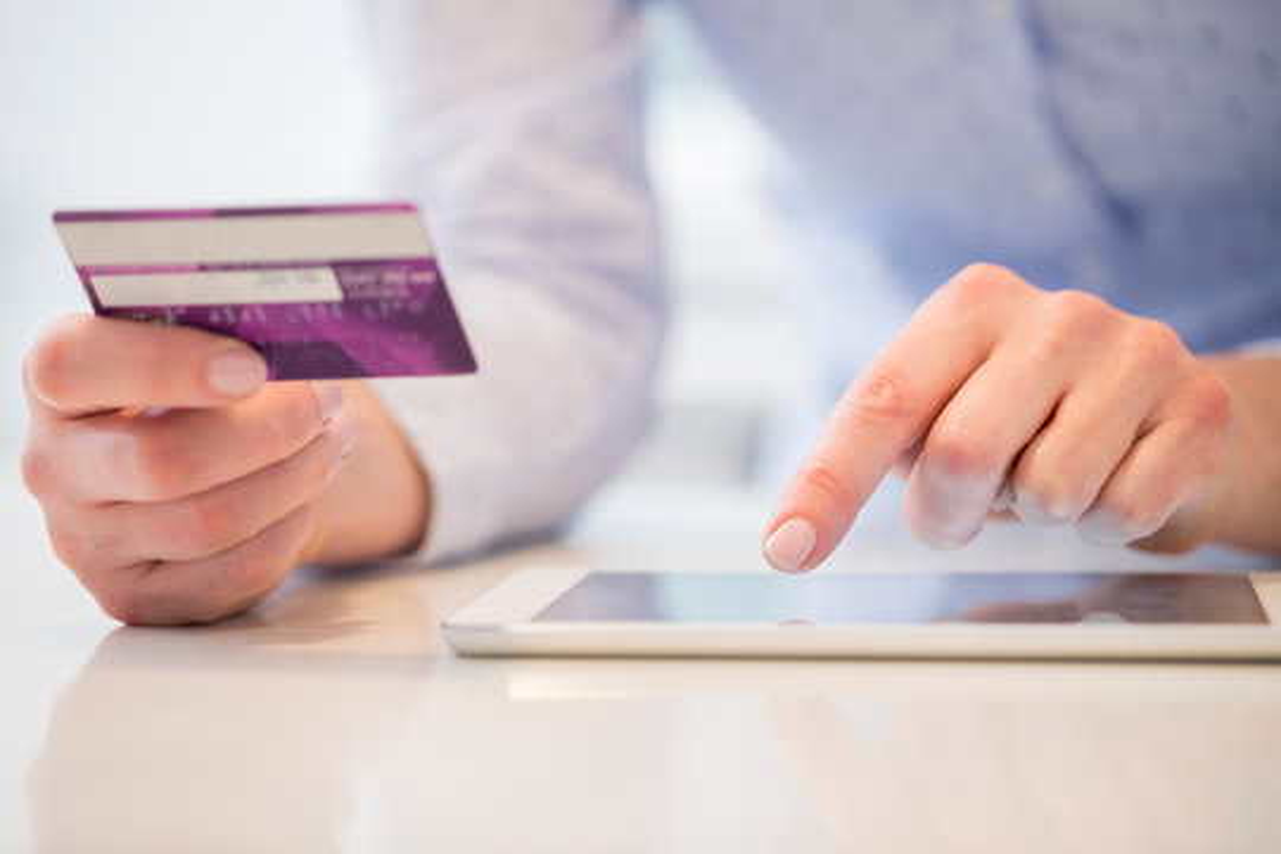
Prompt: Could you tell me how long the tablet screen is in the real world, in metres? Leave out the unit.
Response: 0.180

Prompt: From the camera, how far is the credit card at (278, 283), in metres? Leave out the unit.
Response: 0.432

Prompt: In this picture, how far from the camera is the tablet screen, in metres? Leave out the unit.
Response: 0.485

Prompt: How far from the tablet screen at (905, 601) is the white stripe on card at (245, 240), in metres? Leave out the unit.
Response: 0.188

